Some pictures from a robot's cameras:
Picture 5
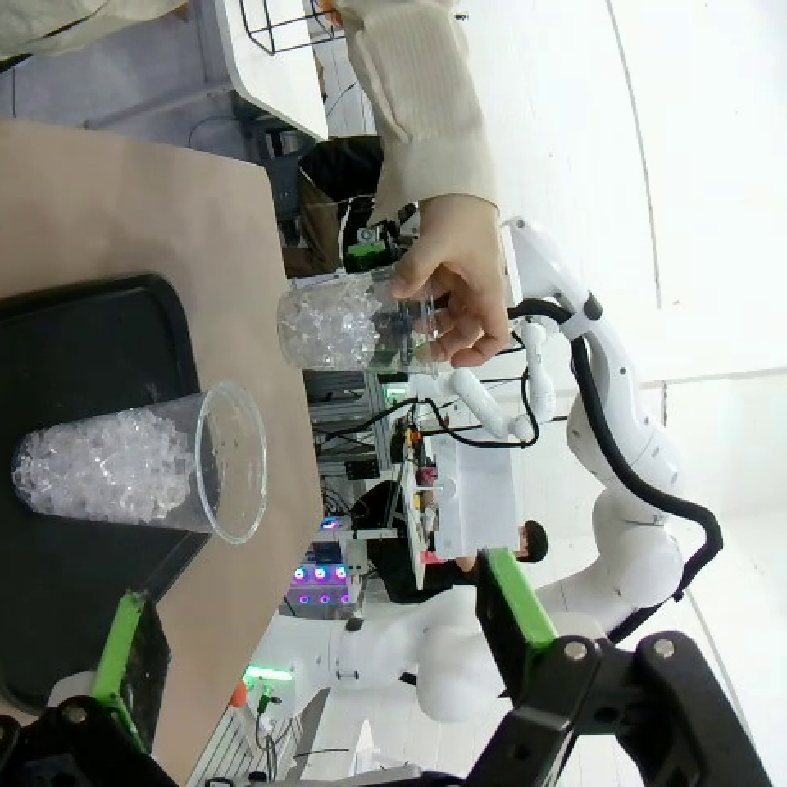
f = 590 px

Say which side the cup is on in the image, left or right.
Left.
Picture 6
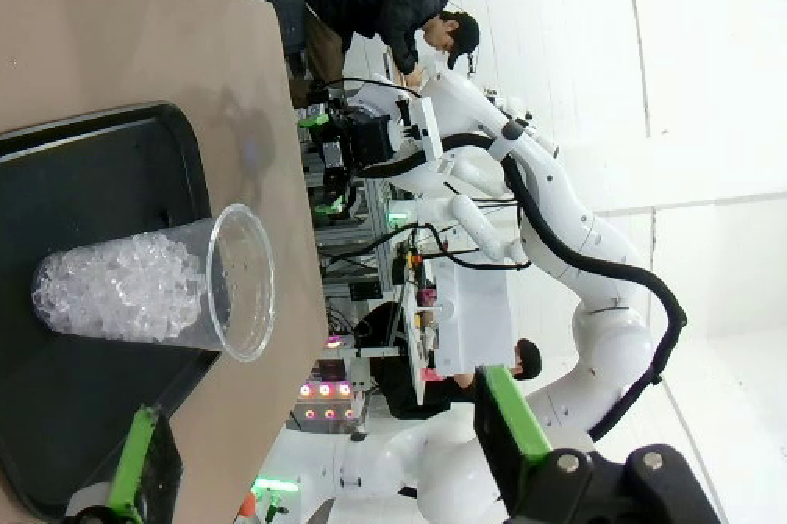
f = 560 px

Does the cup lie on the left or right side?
Left.
